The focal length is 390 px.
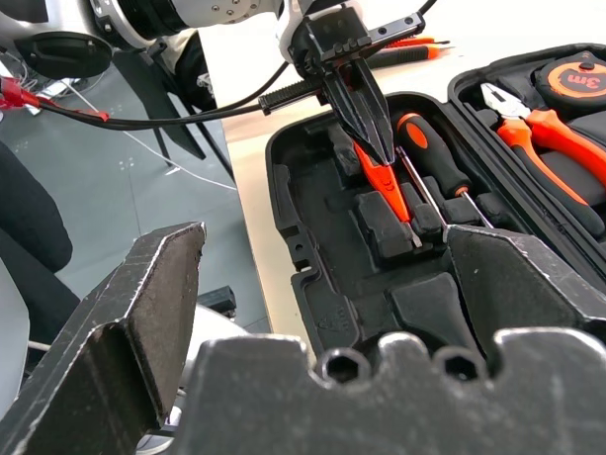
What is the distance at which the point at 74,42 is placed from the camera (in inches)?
11.02

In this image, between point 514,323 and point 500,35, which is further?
point 500,35

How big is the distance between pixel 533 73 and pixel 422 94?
3.66 inches

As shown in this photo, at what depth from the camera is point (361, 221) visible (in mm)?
252

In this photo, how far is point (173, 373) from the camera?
0.074 m

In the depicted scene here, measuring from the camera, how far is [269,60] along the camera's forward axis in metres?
0.441

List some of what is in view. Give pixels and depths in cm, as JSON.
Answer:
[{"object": "slim orange tester screwdriver", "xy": [386, 184], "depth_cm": 26.1}]

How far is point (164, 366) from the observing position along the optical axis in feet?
0.230

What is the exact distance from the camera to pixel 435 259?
0.236m

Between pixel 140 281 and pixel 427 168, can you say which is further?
pixel 427 168

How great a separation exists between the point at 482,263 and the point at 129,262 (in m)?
0.072

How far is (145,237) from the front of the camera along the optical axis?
7.9cm

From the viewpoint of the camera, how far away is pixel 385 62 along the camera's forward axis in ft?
1.279

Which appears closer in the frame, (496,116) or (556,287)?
(556,287)

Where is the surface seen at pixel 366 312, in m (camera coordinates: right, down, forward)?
(0.035, 0.046, 0.215)

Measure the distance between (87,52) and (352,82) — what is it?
200 millimetres

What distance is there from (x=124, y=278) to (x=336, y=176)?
0.240 metres

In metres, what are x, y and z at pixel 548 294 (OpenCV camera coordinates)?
(0.041, 0.011, 0.065)
